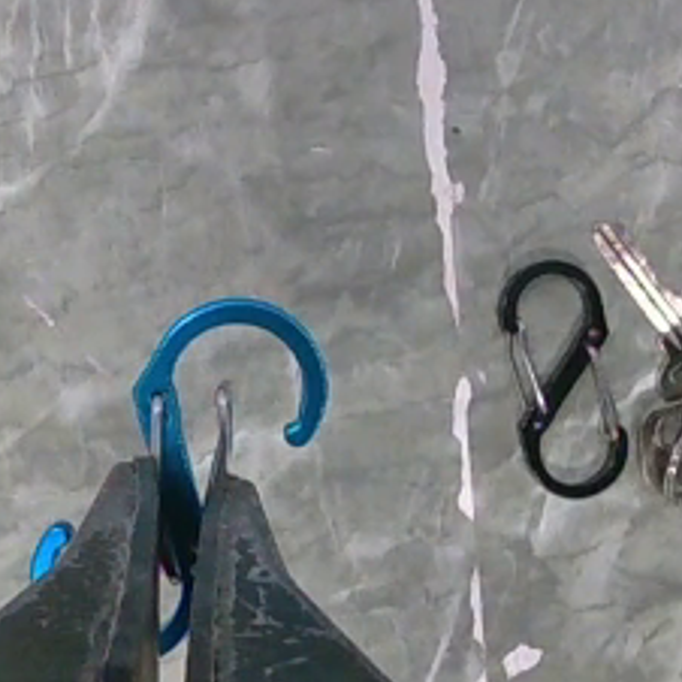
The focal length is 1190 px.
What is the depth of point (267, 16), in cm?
24.5
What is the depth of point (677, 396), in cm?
25.9
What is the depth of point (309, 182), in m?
0.248
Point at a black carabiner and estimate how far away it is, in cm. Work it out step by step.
Location: (544, 396)
Edge pixels: (541, 260), (583, 495)
Size in the image = √((583 − 541)² + (495 − 260)²) = 239 px
Actual size ≈ 5.2 cm
Distance = focal length × actual size ÷ size in the image = 1190 × 5.2 ÷ 239 = 25.9 cm
